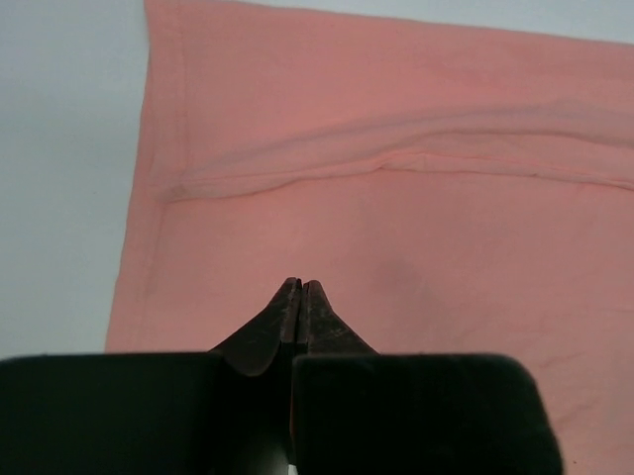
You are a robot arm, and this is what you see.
- range to the spot at (403, 255): 27.4 cm
- depth reading for the spot at (356, 92): 26.1 cm
- the spot at (581, 379) distance from viewpoint: 27.6 cm
- distance between the spot at (581, 379) and the spot at (141, 236): 33.7 cm
- distance from the spot at (149, 137) to the spot at (403, 255): 20.0 cm
- distance between the spot at (516, 351) and the spot at (119, 444): 29.9 cm
- viewer distance to the spot at (516, 351): 27.6 cm
